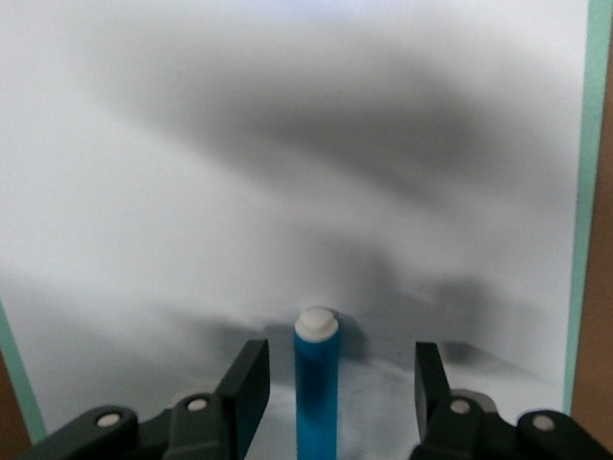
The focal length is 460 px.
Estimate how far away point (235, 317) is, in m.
0.169
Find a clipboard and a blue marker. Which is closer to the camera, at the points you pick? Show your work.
Clipboard: pixel (348, 92), depth ≈ 14.3 cm
Blue marker: pixel (316, 411), depth ≈ 16.4 cm
Depths: 14.3 < 16.4
Closer: clipboard
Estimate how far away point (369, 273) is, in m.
0.161
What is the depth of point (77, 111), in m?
0.148
